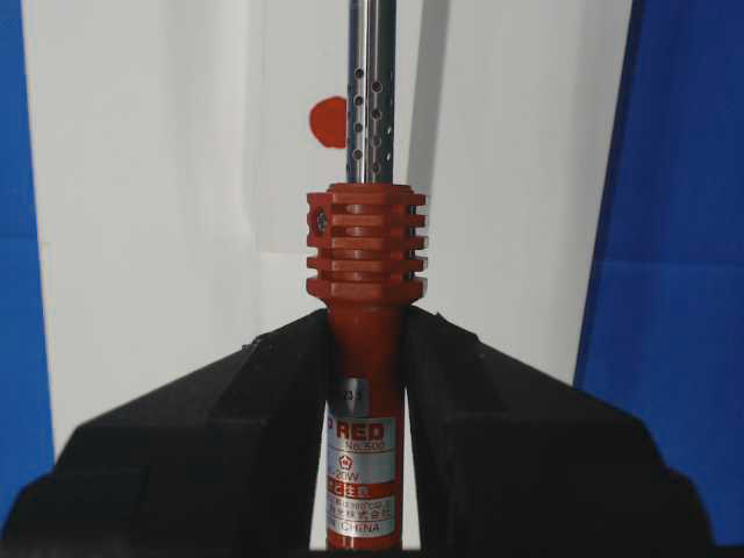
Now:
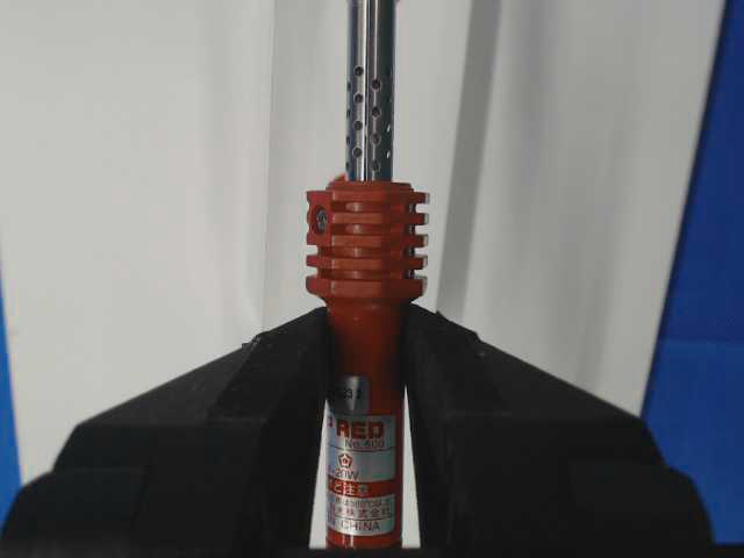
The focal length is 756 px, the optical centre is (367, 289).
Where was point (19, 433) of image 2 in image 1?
[46, 319]
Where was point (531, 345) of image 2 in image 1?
[494, 239]
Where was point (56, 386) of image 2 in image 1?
[79, 275]
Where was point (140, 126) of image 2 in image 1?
[153, 38]
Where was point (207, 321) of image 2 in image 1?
[211, 215]
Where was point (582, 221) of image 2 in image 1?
[534, 124]
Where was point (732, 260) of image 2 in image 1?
[666, 161]
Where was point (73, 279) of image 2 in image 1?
[95, 176]
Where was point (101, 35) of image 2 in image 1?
out of view
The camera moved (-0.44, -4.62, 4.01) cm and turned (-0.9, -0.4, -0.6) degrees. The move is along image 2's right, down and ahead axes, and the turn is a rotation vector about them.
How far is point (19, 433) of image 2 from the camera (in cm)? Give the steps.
In image 1: (46, 319)
Lens distortion: small
Corrected for the turn = (46, 319) rotated by (0.9, 0.4, 0.6) degrees = (52, 304)
Disparity in y = 304 - 433 = -129 px
Pixels from centre = 304 - 289 = 15 px
Depth = (focal length · move down - pixels from centre · move ahead) / disparity = (756 · (-4.62) - 15 · 4.01) / (-129) = (-3492.72 - 60.15) / (-129) = -3552.87 / (-129) = 27.5 cm
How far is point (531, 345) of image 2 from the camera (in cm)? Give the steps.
In image 1: (494, 239)
Lens distortion: small
Corrected for the turn = (494, 239) rotated by (0.9, 0.4, 0.6) degrees = (500, 228)
Disparity in y = 228 - 345 = -117 px
Pixels from centre = 228 - 289 = -61 px
Depth = (focal length · move down - pixels from centre · move ahead) / disparity = (756 · (-4.62) - (-61) · 4.01) / (-117) = (-3492.72 - (-244.61)) / (-117) = -3248.11 / (-117) = 27.8 cm
